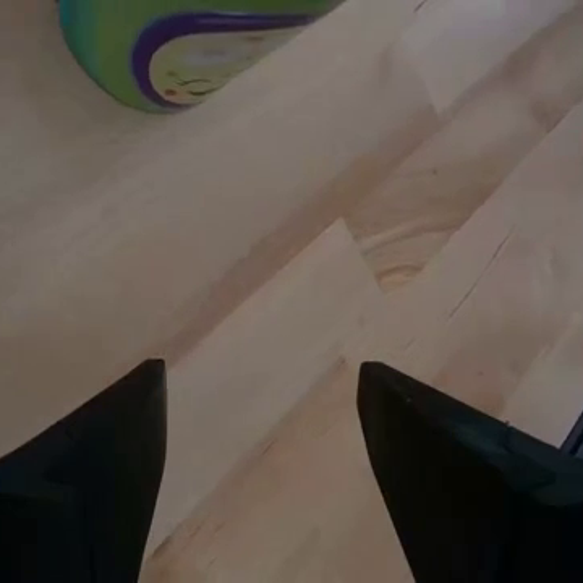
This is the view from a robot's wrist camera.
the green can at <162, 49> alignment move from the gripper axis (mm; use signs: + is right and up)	(-26, 69)
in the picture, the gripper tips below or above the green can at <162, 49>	below
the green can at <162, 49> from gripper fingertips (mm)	91
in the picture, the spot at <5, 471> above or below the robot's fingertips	below
